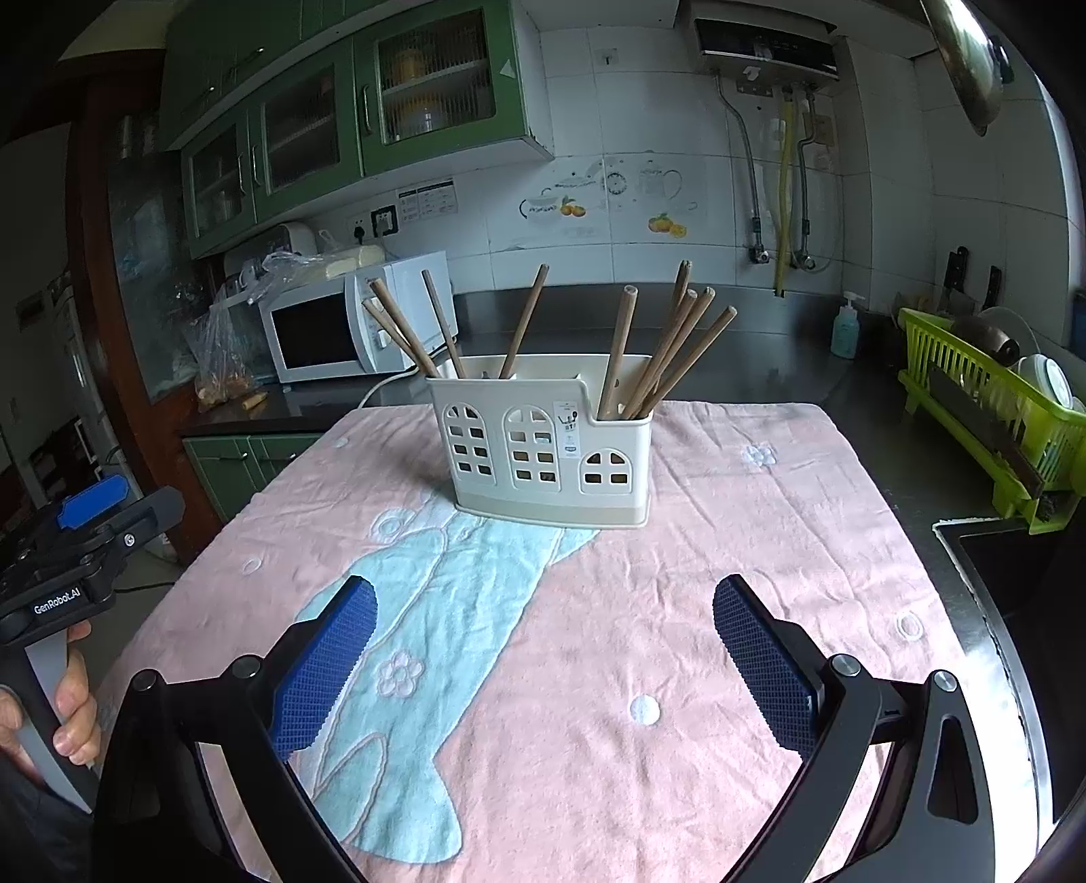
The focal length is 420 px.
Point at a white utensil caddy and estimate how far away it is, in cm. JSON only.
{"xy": [529, 452], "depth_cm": 35.6}
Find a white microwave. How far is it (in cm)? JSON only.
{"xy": [322, 332], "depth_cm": 85.9}
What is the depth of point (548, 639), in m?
0.282
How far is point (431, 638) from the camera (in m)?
0.289
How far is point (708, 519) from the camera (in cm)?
37.0
